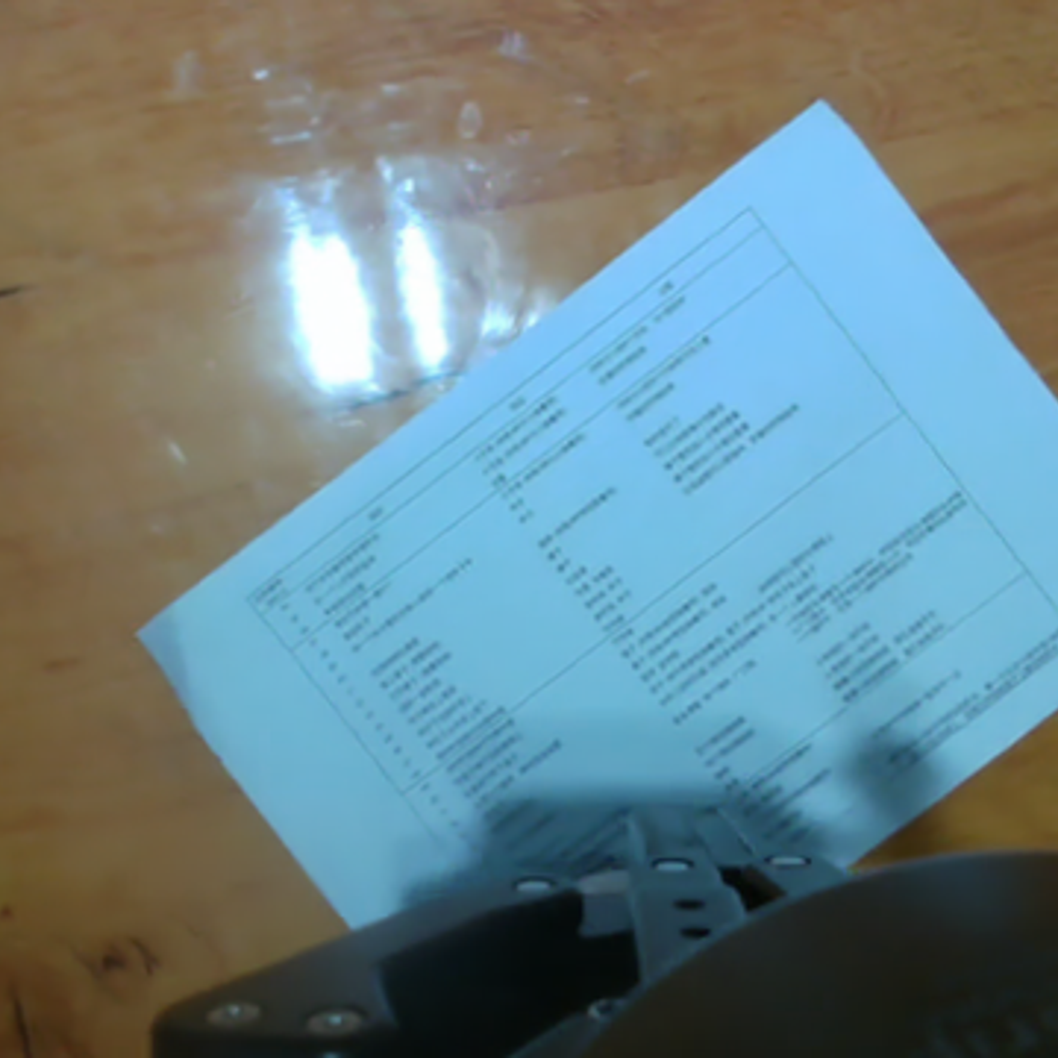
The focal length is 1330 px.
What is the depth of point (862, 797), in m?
0.455
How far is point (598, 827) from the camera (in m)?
0.455
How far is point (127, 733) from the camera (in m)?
0.453
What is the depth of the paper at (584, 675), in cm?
45.1
